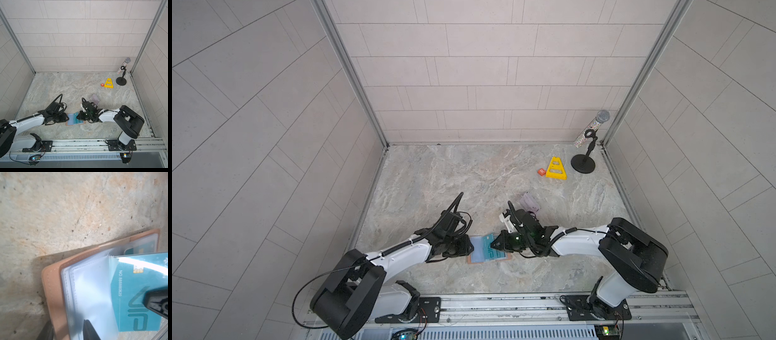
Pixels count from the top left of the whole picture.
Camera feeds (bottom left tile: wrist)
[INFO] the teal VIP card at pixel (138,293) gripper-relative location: 7 centimeters right, 1 centimeter up, 3 centimeters forward
